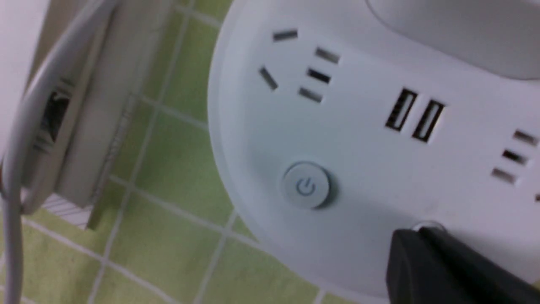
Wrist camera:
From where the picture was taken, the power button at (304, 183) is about 0.121 m away.
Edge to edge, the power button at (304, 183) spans 0.015 m.
